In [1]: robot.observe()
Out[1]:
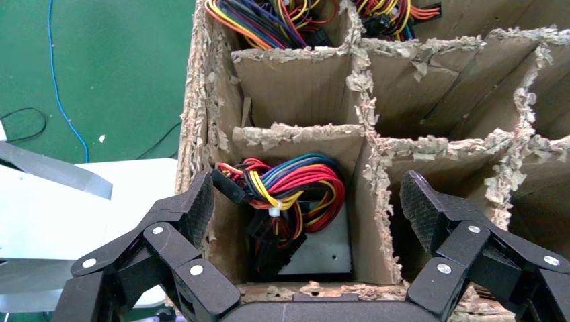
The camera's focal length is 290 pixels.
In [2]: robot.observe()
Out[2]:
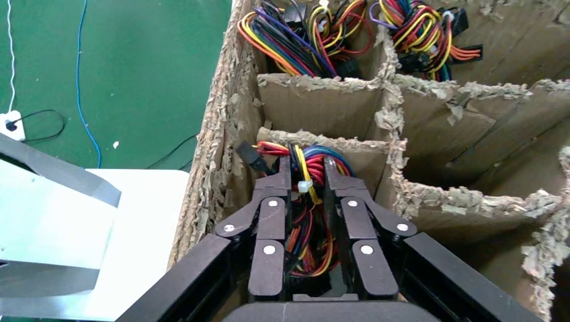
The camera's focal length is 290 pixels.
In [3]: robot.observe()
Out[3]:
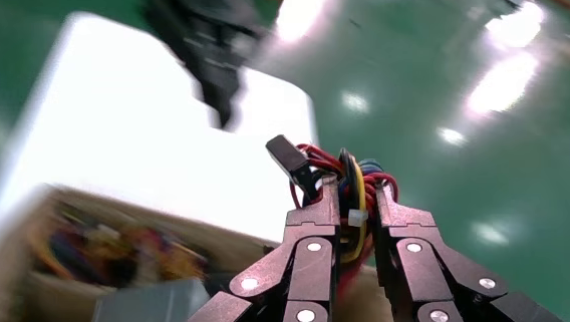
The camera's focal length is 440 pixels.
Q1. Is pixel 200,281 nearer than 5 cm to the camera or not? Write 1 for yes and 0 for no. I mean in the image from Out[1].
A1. 0

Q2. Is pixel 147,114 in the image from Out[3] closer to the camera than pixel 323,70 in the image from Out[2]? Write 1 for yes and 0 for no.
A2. 0

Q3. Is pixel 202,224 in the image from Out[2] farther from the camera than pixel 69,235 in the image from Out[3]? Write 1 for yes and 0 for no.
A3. 0

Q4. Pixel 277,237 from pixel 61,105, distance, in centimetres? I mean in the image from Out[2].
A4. 150.1 cm

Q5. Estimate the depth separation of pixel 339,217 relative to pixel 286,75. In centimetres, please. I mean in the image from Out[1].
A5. 5.8 cm

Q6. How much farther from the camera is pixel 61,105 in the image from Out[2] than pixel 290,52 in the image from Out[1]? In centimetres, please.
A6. 102.2 cm

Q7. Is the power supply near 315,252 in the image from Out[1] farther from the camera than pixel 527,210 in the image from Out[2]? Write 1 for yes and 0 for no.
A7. 1

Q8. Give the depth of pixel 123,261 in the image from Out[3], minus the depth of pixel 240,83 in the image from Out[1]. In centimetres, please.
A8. 20.6 cm

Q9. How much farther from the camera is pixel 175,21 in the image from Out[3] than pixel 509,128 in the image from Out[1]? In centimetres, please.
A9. 16.3 cm

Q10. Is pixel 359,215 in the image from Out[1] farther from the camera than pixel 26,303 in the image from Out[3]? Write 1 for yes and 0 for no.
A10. 0

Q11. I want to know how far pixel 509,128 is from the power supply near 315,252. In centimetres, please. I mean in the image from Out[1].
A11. 17.7 cm

